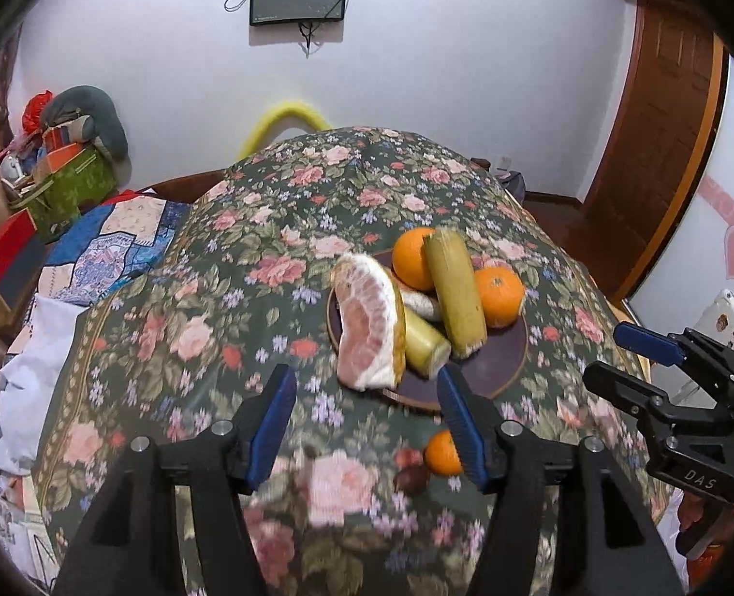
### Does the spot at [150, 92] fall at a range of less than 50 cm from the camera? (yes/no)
No.

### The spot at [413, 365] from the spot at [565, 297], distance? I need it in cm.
26.0 cm.

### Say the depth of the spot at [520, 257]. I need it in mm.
380 mm.

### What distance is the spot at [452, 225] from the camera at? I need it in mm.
414 mm.

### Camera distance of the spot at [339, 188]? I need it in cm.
44.5 cm.

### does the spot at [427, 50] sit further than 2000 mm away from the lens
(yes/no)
No.

